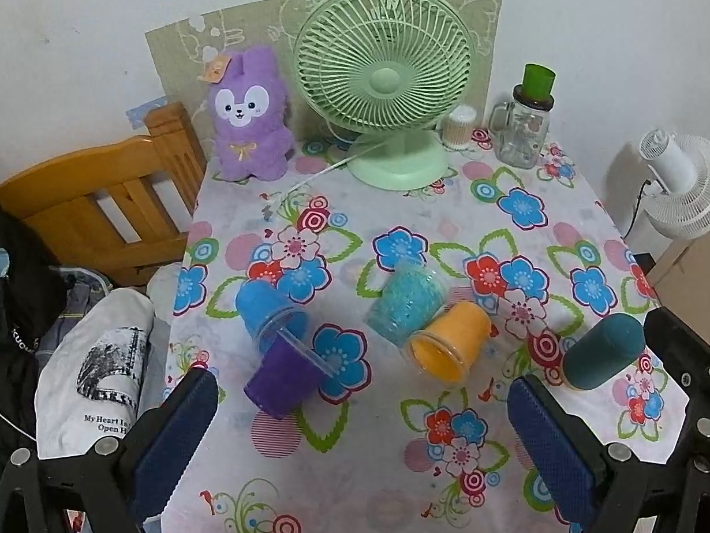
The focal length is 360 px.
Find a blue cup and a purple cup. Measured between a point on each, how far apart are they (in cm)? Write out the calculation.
Blue cup: pixel (268, 311), depth ≈ 36.3 cm
Purple cup: pixel (291, 373), depth ≈ 33.2 cm
Gap across the image ≈ 6.5 cm
Depth gap = 36.3 − 33.2 = 3.1 cm
Total distance = √(gap across the image² + depth gap²) = √(6.5² + 3.1²) = 7.2 cm
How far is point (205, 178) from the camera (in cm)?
60.6
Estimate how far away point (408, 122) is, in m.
0.429
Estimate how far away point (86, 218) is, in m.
0.654
